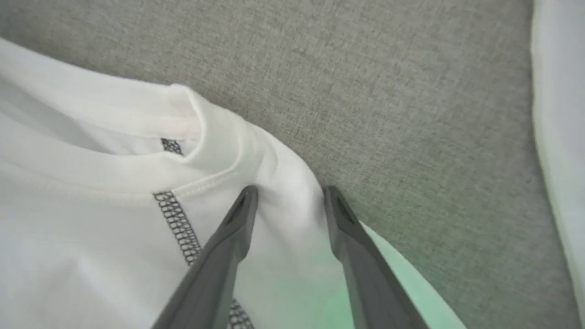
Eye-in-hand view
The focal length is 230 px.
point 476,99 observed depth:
8.5 centimeters
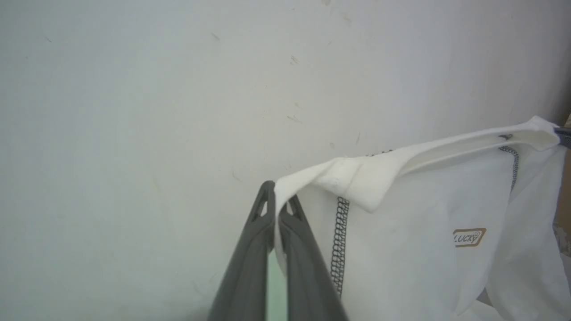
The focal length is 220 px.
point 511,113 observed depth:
54.2 centimeters
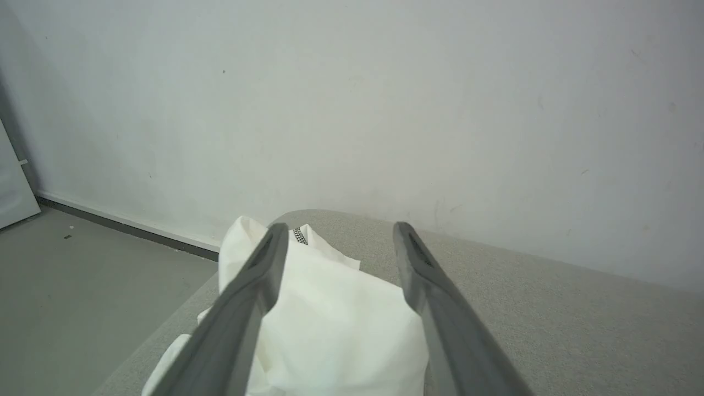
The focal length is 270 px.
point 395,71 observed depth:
50.7 centimeters
